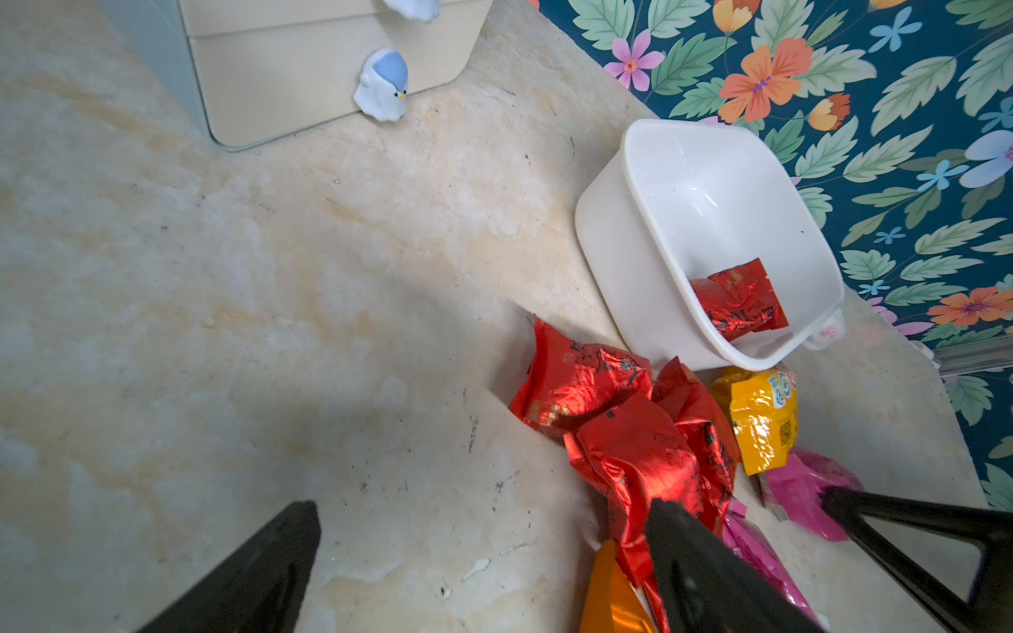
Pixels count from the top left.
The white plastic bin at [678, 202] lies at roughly 34.4 centimeters from the camera.
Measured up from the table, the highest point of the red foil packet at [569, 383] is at 3.8 centimeters.
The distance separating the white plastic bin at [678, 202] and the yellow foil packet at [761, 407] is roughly 20.7 centimeters.
